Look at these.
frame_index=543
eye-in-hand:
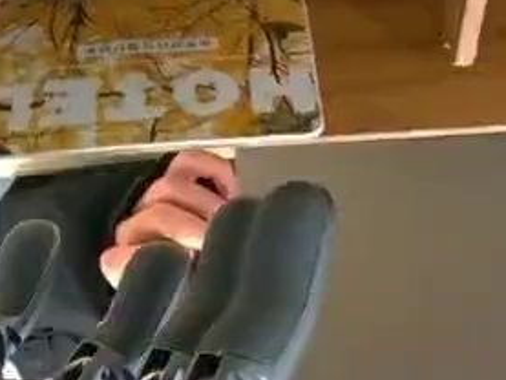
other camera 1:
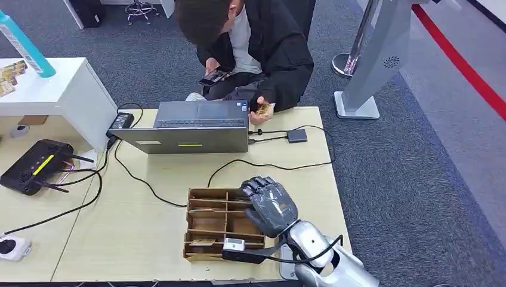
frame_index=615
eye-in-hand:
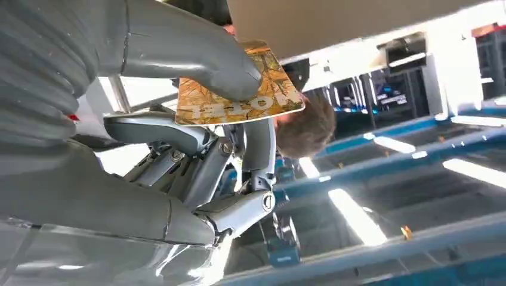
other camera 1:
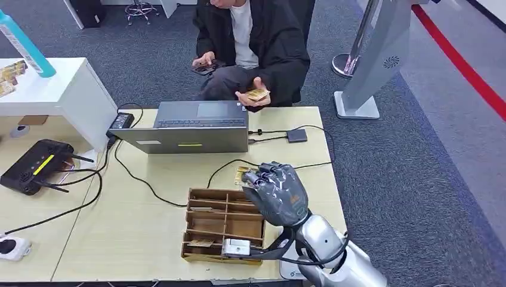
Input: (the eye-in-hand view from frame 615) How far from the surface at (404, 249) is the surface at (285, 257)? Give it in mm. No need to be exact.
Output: about 1038 mm
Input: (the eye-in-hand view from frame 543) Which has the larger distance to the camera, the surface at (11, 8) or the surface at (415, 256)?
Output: the surface at (415, 256)
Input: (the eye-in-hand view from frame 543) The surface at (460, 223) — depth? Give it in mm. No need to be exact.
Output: about 319 mm
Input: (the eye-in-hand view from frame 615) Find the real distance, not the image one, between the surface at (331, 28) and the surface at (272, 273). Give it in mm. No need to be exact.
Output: about 2374 mm
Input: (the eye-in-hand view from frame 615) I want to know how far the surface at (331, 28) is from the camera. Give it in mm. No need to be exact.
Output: about 278 mm
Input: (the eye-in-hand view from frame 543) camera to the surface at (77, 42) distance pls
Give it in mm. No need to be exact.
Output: about 131 mm
